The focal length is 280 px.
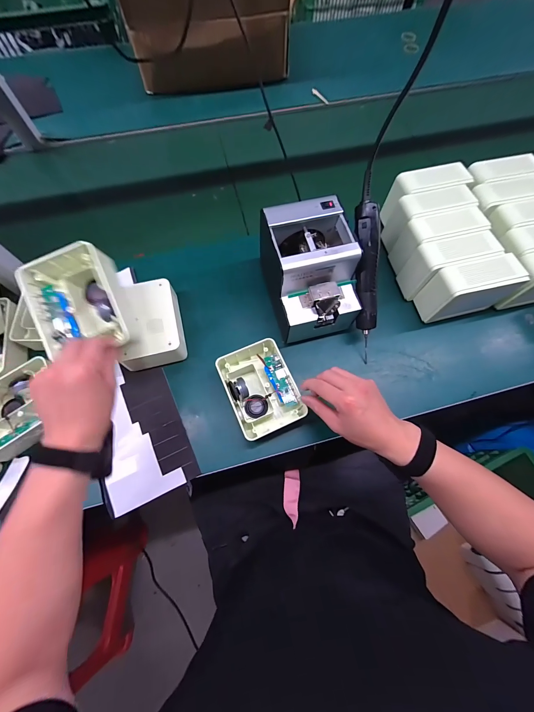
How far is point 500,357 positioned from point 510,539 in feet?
1.11

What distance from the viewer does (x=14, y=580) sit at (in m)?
0.26

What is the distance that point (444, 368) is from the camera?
0.50 metres

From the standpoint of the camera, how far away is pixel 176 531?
1.01m

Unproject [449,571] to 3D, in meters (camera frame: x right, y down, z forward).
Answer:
(0.526, 0.624, 0.797)

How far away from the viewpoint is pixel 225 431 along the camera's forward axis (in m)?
0.47

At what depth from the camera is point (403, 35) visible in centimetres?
86.5

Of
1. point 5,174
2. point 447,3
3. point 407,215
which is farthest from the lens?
point 5,174

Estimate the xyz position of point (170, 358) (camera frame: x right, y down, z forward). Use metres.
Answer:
(-0.163, 0.004, 0.462)

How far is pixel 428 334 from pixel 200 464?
473 millimetres

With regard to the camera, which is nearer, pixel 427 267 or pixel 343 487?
pixel 427 267

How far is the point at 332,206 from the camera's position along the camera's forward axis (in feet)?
1.41

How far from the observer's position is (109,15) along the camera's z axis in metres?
0.86

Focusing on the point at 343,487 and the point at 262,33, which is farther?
the point at 262,33

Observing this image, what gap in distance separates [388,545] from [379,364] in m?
0.30

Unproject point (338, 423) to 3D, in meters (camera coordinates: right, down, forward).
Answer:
(0.096, 0.090, 0.369)

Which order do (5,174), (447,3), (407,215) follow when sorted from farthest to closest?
1. (5,174)
2. (407,215)
3. (447,3)

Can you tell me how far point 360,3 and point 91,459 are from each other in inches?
84.88

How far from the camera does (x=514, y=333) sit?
538 mm

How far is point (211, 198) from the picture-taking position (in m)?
0.64

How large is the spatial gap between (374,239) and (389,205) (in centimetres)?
18.1

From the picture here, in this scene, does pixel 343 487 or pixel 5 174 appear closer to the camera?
pixel 343 487

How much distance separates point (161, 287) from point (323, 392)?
0.33 metres
